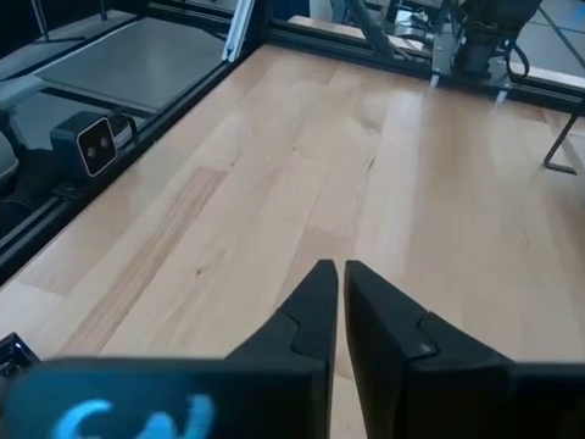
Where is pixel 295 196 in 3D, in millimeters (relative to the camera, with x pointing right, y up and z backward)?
(3, 23, -403)

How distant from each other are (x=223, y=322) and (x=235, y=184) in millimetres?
158

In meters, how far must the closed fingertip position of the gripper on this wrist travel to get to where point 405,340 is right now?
0.045

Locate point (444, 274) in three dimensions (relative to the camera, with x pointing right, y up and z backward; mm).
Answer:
(136, -50, -352)

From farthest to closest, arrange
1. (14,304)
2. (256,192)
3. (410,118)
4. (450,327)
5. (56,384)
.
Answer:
1. (410,118)
2. (256,192)
3. (14,304)
4. (450,327)
5. (56,384)

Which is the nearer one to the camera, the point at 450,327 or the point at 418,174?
the point at 450,327

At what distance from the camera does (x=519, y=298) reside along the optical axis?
339 mm

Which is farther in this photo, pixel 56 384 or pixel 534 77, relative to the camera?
pixel 534 77

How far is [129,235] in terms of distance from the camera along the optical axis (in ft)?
1.125

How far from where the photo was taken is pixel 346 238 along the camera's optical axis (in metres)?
0.372

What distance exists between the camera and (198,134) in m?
0.464

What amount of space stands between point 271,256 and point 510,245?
23.6 centimetres

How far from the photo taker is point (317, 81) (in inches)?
23.83

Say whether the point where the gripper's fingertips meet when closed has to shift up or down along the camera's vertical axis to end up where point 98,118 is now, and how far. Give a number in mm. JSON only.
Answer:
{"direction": "up", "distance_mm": 108}

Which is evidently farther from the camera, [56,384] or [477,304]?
[477,304]

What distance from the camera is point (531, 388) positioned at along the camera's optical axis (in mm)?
34

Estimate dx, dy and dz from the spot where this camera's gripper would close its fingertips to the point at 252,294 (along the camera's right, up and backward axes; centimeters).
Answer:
(-4.4, -4.2, -21.0)

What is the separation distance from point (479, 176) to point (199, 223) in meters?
0.330

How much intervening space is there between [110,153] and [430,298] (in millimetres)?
320

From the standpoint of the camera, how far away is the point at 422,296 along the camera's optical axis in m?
0.332

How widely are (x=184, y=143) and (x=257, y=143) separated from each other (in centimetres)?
8.3

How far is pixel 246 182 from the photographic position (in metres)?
0.411

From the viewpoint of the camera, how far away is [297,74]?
61.7 cm

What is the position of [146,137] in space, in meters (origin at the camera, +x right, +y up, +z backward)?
(-0.157, 0.089, -0.429)

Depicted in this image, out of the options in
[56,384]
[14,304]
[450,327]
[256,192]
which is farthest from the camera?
[256,192]

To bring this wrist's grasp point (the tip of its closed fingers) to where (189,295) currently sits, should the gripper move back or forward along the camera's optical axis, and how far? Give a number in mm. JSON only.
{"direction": "forward", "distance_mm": 203}

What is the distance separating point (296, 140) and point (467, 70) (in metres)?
0.350
